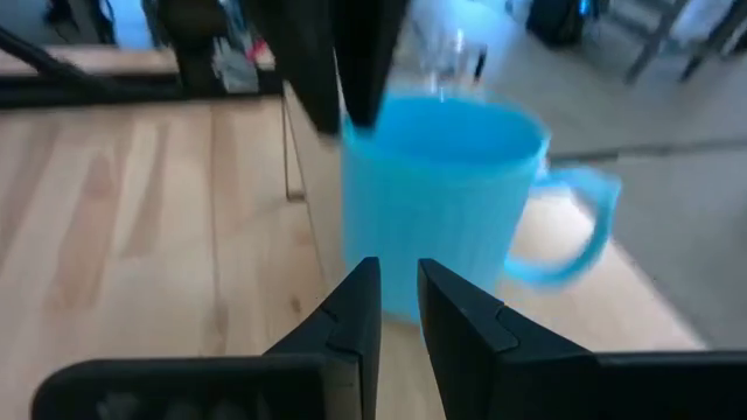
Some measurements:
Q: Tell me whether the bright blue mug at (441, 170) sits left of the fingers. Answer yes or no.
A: no
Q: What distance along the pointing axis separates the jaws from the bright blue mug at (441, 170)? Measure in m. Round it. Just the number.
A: 0.06
